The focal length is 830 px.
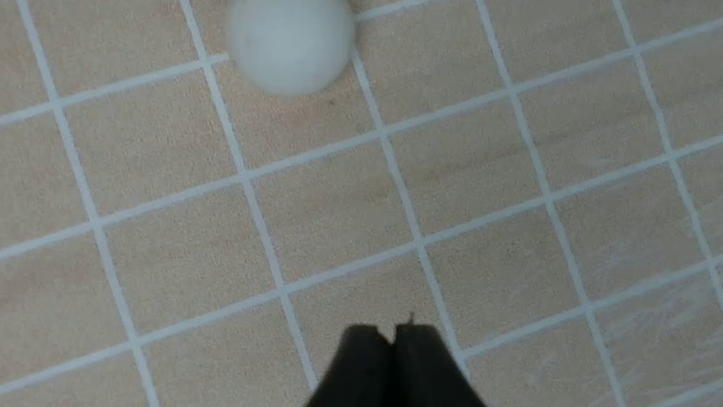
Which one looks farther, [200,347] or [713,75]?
[713,75]

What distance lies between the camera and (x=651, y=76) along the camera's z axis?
0.956 ft

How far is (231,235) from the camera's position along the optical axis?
0.265 metres

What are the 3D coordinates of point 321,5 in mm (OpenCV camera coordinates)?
(-12, -58, 242)

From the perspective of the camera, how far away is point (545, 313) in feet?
0.916

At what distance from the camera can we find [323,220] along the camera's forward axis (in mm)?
270

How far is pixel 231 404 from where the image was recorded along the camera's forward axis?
26.2cm

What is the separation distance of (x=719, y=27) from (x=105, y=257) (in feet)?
0.744

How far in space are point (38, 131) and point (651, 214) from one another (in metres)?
0.205

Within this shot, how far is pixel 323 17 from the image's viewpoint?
0.242 meters

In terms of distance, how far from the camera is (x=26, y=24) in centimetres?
26.1

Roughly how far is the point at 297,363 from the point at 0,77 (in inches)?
5.07

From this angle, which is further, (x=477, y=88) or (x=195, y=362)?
(x=477, y=88)

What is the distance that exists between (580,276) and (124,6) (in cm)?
17.5

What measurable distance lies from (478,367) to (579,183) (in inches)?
2.82

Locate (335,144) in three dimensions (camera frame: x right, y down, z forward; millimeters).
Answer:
(-8, -20, 273)

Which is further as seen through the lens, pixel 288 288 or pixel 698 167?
pixel 698 167

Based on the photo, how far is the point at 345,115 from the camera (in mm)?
274

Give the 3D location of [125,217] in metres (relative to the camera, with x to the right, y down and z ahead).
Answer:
(-0.074, 0.004, 0.261)

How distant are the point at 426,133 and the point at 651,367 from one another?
0.363ft

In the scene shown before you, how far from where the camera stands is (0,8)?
0.854ft
